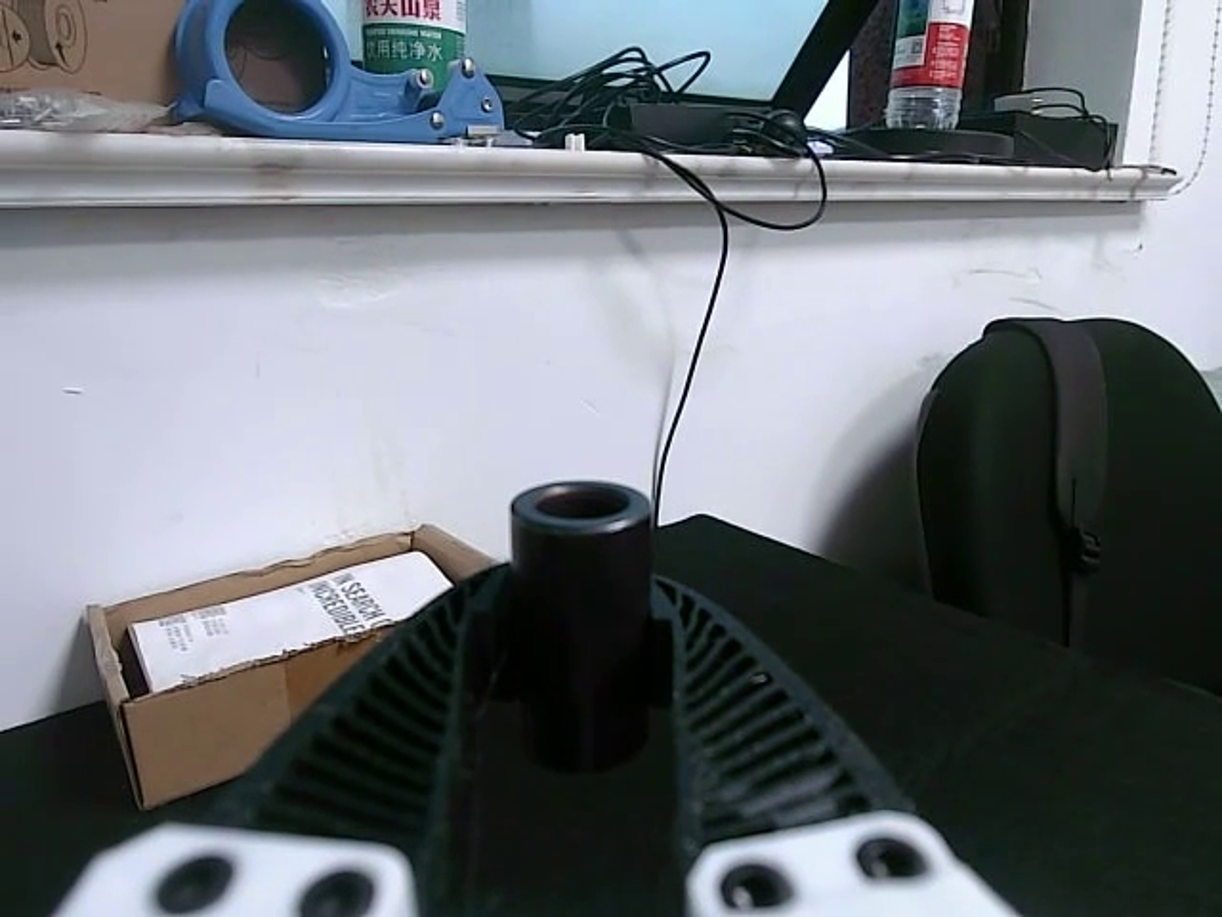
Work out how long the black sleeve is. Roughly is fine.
About 4 cm.

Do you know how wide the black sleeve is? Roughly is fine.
Close to 2 cm.

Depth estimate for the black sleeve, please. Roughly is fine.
12 cm or so.

